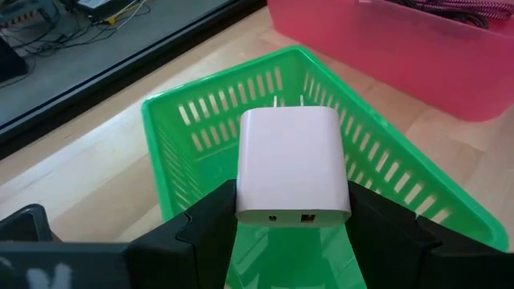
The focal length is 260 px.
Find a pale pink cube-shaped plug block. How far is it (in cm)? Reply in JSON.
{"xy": [293, 164], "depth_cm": 9.5}
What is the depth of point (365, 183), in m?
0.149
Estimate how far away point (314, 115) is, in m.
0.104
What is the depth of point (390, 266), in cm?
6.6
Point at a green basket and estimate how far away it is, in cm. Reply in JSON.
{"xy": [201, 120], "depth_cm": 17.8}
